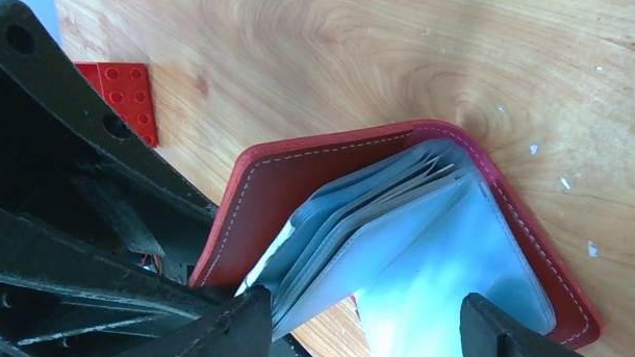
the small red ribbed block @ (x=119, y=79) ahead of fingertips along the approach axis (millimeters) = 218
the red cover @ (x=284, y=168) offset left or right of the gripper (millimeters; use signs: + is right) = -19
